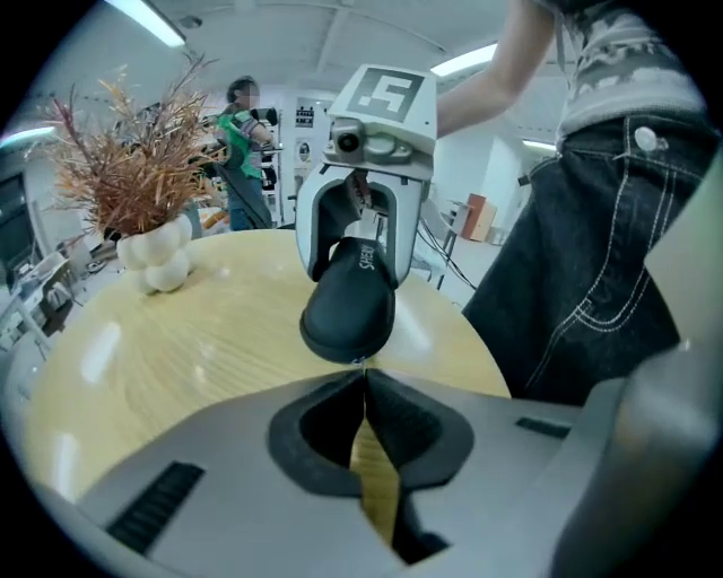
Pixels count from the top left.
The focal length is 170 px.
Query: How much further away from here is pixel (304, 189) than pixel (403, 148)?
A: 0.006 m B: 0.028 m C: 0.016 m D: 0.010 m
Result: B
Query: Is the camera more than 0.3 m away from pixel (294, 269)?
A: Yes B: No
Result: B
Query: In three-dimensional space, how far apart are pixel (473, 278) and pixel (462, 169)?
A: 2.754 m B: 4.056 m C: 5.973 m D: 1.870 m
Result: A
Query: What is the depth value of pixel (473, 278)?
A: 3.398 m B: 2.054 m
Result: B
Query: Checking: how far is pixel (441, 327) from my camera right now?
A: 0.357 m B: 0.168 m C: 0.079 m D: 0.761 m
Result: B
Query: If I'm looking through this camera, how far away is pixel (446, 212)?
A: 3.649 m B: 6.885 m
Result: A
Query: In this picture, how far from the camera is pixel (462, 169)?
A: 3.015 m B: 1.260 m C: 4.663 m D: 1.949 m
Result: A
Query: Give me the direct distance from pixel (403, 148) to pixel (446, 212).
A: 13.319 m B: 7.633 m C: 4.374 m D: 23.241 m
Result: C
